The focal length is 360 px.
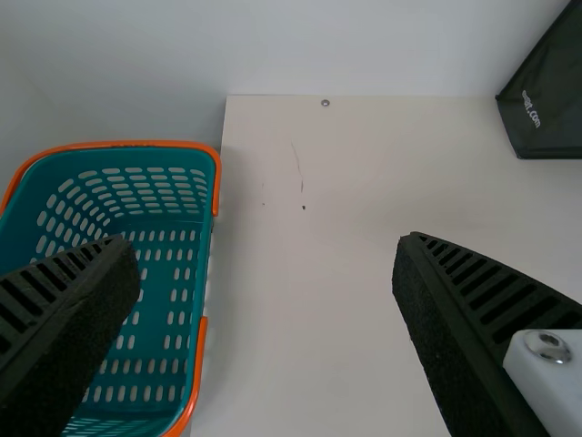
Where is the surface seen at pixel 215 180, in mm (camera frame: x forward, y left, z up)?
(450, 96, 41)

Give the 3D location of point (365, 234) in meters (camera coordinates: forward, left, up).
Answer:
(0.491, -0.102, -0.030)

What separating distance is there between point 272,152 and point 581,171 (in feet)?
1.571

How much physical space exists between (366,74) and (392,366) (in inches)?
17.34

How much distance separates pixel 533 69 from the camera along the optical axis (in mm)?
531

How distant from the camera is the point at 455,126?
0.585 metres

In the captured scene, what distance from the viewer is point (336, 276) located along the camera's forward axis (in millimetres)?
462

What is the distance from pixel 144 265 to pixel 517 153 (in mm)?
638

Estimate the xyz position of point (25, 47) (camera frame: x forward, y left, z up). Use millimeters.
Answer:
(542, 409, 254)

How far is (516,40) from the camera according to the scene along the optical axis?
1.721 feet

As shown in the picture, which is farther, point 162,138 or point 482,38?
point 162,138

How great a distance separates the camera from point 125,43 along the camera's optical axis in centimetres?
53.4

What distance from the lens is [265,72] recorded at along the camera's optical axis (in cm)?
57.9

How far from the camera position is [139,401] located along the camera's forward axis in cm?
48.8

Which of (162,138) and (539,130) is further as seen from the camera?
(162,138)

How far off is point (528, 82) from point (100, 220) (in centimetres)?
72.3

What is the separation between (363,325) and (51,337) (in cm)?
40.2

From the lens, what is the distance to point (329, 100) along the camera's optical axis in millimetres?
610

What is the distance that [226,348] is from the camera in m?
0.420

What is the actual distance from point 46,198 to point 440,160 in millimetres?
581
